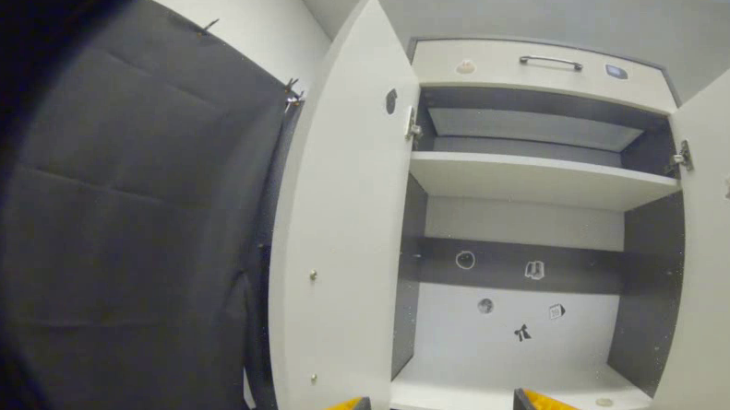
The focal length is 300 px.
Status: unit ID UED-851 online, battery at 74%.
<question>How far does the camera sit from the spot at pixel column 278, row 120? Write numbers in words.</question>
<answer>One hundred twenty-seven centimetres.</answer>
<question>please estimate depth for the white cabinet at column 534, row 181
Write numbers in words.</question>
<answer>Forty-eight centimetres.</answer>
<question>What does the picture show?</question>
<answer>An open white cabinet with a shelf, dark inner sides and several small stickers, next to a dark cloth curtain, with the gripper's orange-yellow fingertips at the bottom edge.</answer>
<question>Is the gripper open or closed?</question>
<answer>Open, fingers apart</answer>
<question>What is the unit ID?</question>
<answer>The unit ID is UED-851.</answer>
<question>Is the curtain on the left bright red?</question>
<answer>No, the curtain on the left is dark grey or black.</answer>
